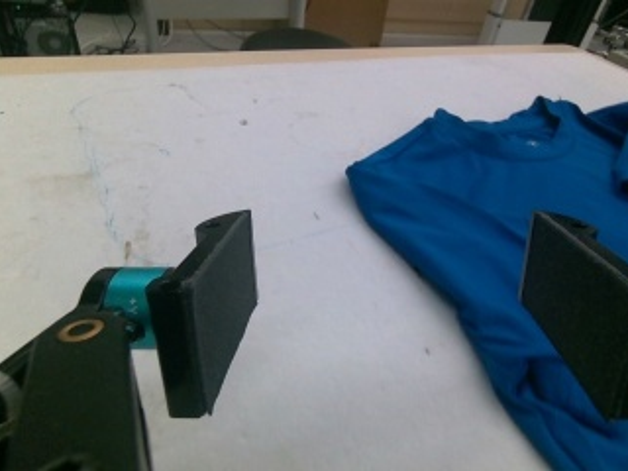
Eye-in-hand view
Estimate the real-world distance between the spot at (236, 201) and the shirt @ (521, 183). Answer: 179mm
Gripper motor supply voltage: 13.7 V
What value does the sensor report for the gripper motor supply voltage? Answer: The reported gripper motor supply voltage is 13.7 V.
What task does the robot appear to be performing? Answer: Handling or folding a garment
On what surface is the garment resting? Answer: On a white tabletop
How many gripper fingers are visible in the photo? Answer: There are two gripper fingers visible.
